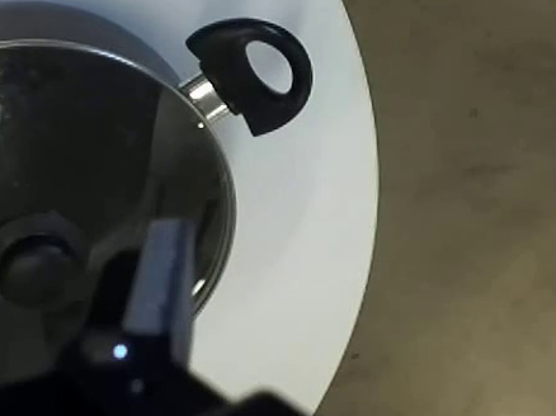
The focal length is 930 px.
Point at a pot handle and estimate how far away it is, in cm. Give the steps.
Position in the image: (220, 42)
Edge pixels: (217, 94), (295, 38)
Size in the image = sqrt((295 - 217)^2 + (94 - 38)^2) = 96 px
Physical size: about 5.7 cm
Distance from the camera = focal length * physical size / size in the image = 930 * 5.7 / 96 = 55.2 cm
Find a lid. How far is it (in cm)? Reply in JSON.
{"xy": [5, 171], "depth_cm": 52.4}
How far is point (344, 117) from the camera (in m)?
0.701
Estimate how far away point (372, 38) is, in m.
1.588
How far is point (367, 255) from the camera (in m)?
0.765
